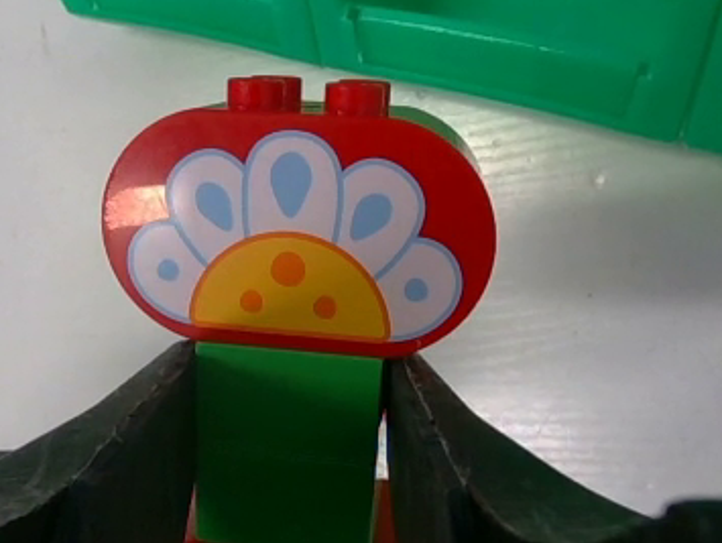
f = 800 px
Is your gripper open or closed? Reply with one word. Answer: Closed
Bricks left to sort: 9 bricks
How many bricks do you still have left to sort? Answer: I have 9 bricks left to sort.
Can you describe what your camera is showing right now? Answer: I see a red, rounded toy brick with a white and yellow flower printed on it, sitting just above a green block between two dark gripper fingers. Behind them is a pale, slightly shiny surface. Part of a bright green plastic object runs along the top edge of the view.
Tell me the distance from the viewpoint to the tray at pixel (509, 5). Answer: 0.279 metres
